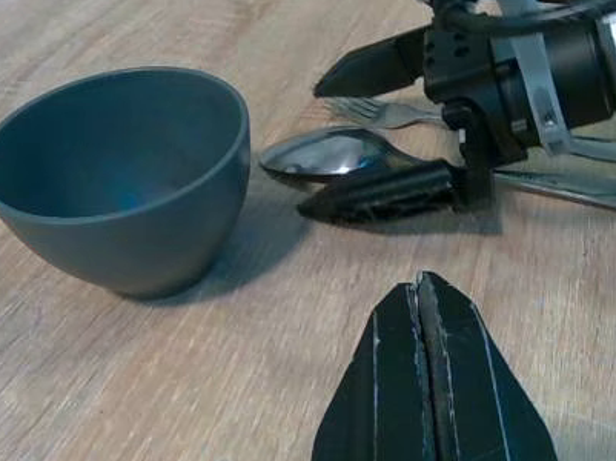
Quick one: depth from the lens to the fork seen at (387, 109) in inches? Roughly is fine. 13 inches.
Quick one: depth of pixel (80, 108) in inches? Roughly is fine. 10 inches.
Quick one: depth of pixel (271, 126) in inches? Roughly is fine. 13 inches.
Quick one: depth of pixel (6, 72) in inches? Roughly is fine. 16 inches.
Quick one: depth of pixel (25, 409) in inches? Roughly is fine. 9 inches.
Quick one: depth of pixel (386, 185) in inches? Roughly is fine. 10 inches.
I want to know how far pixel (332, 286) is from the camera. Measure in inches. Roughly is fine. 10 inches.
